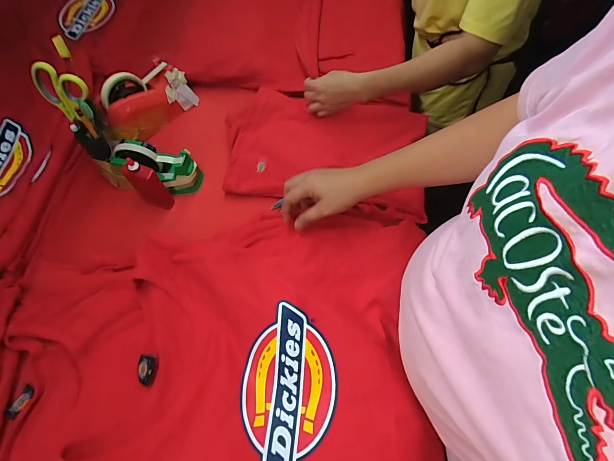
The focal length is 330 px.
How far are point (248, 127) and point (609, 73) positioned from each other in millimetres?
573

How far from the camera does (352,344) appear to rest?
1.557 feet

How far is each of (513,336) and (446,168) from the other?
11.65 inches

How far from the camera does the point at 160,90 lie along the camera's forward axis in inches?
26.88

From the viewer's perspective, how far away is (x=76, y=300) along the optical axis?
526 millimetres

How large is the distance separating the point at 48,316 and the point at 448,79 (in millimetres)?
808

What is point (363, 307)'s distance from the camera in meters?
0.505

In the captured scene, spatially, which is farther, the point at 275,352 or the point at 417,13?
the point at 417,13

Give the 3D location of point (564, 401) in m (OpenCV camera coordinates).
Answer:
(0.141, 0.094, 0.179)

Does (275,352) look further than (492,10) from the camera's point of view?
No

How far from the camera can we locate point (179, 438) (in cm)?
42.7

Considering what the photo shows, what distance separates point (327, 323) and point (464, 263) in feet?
0.881

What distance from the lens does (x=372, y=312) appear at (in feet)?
1.642

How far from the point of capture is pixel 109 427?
437 millimetres

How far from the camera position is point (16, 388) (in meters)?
0.475

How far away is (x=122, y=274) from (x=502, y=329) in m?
0.541

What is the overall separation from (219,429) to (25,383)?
12.03 inches

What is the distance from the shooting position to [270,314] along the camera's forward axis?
49.4 centimetres

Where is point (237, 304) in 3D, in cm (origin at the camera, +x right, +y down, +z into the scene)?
(-10.6, 11.2, 49.6)

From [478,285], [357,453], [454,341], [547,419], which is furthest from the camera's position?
[357,453]

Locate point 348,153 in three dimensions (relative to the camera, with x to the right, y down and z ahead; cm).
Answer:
(8.7, -16.0, 67.9)

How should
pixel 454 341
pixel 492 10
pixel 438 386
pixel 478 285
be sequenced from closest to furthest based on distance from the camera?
pixel 478 285
pixel 454 341
pixel 438 386
pixel 492 10

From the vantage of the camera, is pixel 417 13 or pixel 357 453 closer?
pixel 357 453
